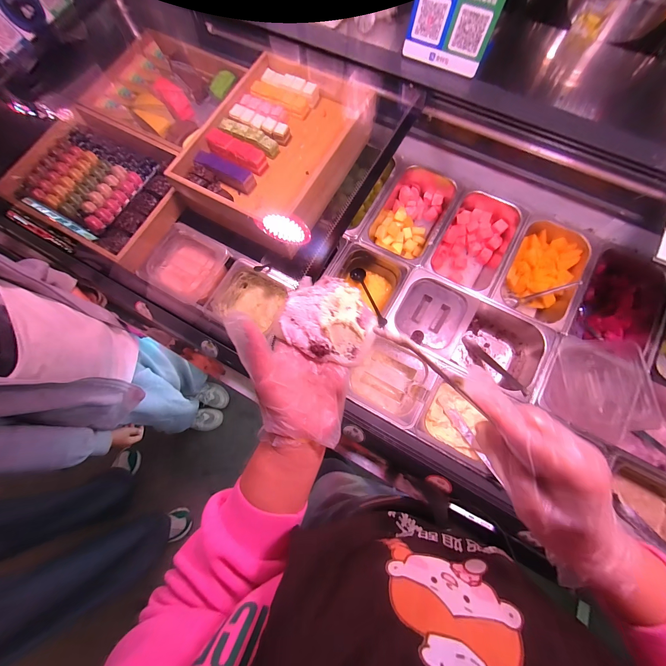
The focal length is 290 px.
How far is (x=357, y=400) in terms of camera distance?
0.586 meters

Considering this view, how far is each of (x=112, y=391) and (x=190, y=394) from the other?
66.4cm

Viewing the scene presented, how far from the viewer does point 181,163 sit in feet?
2.127

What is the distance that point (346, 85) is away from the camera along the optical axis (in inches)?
30.18

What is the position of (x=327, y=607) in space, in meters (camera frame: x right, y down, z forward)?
(-0.004, 0.204, 0.216)

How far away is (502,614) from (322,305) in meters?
0.302

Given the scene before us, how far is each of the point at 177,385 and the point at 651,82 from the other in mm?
1582

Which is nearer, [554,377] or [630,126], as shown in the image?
[554,377]

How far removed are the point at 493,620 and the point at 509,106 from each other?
2.743ft

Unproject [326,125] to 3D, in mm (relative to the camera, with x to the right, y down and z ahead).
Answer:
(-16, -495, 695)

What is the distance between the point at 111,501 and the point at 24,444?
83.8cm

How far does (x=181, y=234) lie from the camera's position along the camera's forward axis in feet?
2.351

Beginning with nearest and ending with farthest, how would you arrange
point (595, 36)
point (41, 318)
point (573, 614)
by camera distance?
point (573, 614) < point (41, 318) < point (595, 36)

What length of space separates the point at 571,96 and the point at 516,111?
23.5cm

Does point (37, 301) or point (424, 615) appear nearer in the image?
point (424, 615)

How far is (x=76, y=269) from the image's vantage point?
73.4 cm

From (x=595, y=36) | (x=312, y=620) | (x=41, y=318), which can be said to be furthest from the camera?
(x=595, y=36)

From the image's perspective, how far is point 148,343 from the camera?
86.9cm

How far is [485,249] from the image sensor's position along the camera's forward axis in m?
0.731

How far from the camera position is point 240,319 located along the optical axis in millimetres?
265

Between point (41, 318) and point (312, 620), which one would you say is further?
point (41, 318)

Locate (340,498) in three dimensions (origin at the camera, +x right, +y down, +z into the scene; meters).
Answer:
(0.016, 0.329, 0.580)

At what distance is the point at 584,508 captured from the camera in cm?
20.2
